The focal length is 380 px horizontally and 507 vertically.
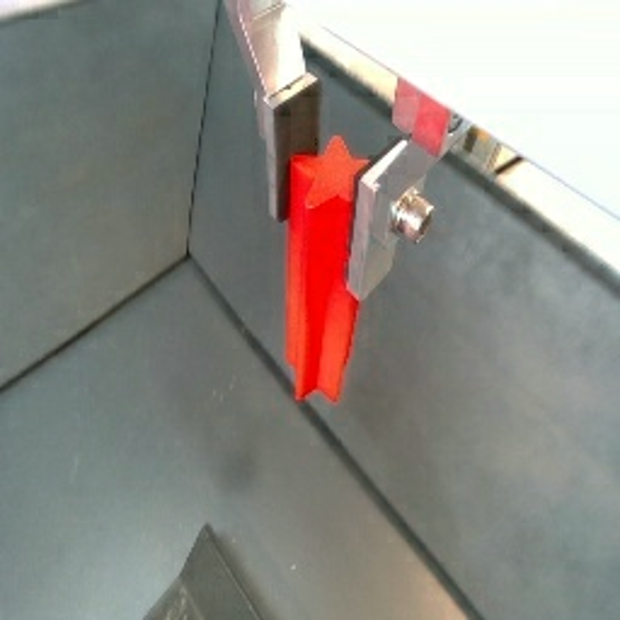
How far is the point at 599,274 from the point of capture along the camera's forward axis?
10.34 inches

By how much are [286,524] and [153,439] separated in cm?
13.0

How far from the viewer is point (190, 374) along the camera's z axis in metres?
0.37

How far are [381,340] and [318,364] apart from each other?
153 mm

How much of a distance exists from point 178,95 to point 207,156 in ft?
0.18

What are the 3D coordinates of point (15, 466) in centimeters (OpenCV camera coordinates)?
(-24.0, 9.6, 31.4)

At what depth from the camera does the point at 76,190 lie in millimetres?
362

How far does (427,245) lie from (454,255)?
0.02m

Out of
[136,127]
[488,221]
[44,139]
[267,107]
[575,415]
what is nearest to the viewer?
[267,107]

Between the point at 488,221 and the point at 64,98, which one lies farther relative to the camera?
the point at 64,98

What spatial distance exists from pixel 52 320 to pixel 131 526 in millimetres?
170

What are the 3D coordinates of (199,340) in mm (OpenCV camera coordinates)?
(-105, 21, 388)

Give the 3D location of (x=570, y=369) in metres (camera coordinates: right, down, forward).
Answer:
(0.190, 0.030, 0.266)

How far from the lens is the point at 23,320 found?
34.5cm

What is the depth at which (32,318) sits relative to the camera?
0.35 metres

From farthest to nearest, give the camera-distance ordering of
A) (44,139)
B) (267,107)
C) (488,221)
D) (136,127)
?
(136,127), (44,139), (488,221), (267,107)

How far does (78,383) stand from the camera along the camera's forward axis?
1.158ft

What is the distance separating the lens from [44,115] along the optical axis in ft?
1.13

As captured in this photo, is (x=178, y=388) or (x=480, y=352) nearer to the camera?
(x=480, y=352)

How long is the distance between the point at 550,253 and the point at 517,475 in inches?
4.94

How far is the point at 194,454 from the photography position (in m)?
0.33

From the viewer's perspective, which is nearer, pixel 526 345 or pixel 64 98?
pixel 526 345

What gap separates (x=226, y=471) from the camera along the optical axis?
32.8cm
